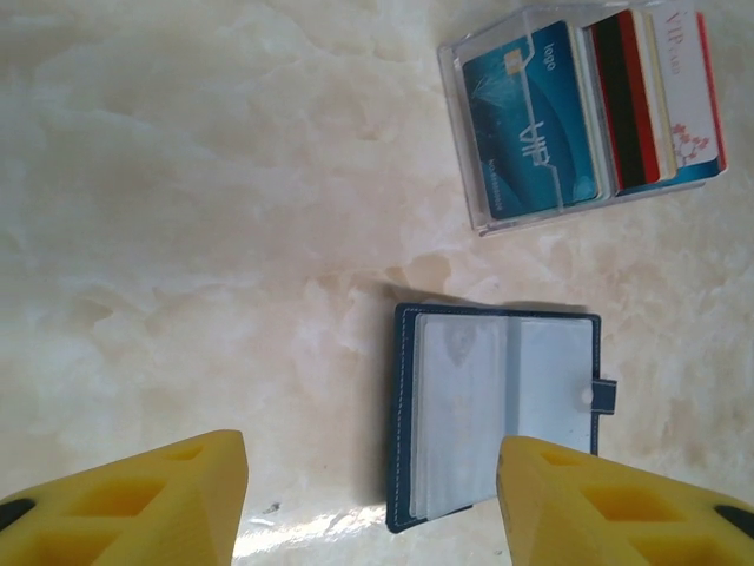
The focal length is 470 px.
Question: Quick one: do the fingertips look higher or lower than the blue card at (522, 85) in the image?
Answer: In the image, the fingertips appear lower than the blue card at (522, 85).

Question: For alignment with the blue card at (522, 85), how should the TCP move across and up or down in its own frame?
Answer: Aligning the claw with the blue card at (522, 85) in the gripper's own frame takes 7.5 cm right and 6.1 cm up.

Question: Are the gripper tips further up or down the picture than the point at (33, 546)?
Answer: In the picture, the gripper tips appear further up.

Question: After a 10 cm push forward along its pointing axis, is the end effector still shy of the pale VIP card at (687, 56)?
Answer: yes

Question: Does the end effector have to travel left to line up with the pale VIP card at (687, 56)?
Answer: no

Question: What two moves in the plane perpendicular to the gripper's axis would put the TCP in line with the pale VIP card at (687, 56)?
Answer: Move the gripper 16.3 cm right and 7.5 cm up.

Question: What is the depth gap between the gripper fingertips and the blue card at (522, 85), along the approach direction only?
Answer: Roughly 18.5 cm ahead of the tips.

